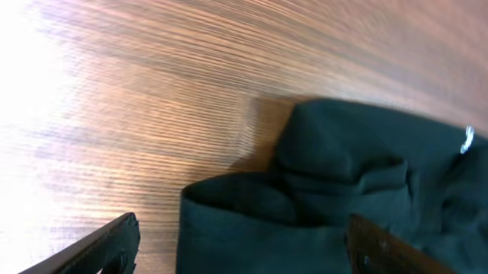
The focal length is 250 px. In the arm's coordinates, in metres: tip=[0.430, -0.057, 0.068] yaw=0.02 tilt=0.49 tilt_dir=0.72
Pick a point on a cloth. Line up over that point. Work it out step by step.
Cloth: pixel (368, 160)
Going straight down, the gripper lands at: (198, 170)
Gap right in the picture ≈ 0.135 m
Gap up in the picture ≈ -0.001 m
Picture right, in the arm's axes = (cos(yaw), sin(yaw)) = (cos(0.02), sin(0.02)) = (1.000, 0.020)
Picture up, in the arm's axes = (-sin(yaw), cos(yaw)) = (-0.020, 1.000)
Move = gap right × picture right + gap up × picture up = 0.135 × (1.000, 0.020) + (-0.001) × (-0.020, 1.000) = (0.135, 0.002) m
Goal = tip + move = (0.430, -0.057) + (0.135, 0.002) = (0.565, -0.055) m
Length of the move = √(0.135² + 0.002²) = 0.135 m
Lined up before the move (within 0.02 m)? 0.135 ≥ 0.02, so no
